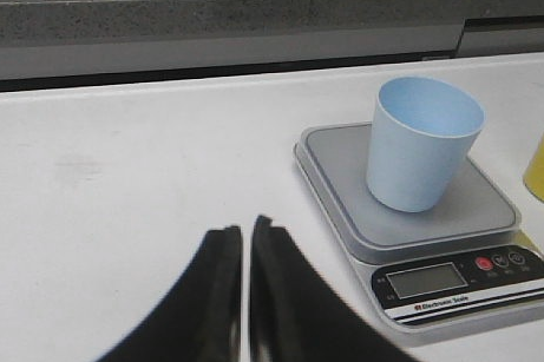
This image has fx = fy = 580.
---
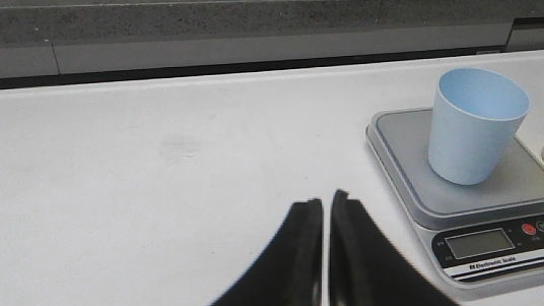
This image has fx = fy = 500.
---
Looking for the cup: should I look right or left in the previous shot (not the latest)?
Right
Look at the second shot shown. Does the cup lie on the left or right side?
Right
